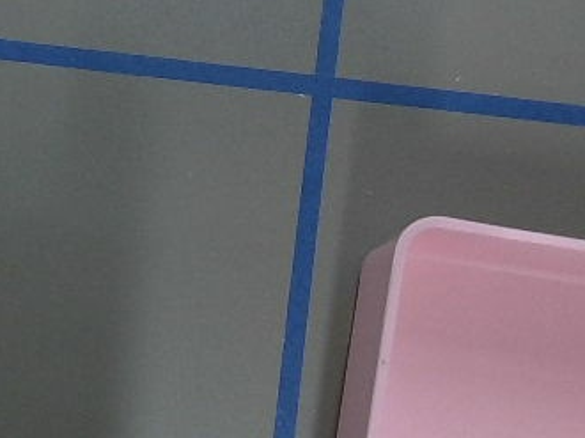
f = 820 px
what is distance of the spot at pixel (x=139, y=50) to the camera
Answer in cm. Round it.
40 cm
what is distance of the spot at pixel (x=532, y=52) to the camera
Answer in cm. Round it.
42 cm
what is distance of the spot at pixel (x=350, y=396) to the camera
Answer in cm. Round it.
37 cm
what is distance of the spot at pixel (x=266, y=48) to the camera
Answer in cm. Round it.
40 cm
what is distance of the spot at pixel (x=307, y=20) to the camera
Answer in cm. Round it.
41 cm
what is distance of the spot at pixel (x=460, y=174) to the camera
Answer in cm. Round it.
41 cm
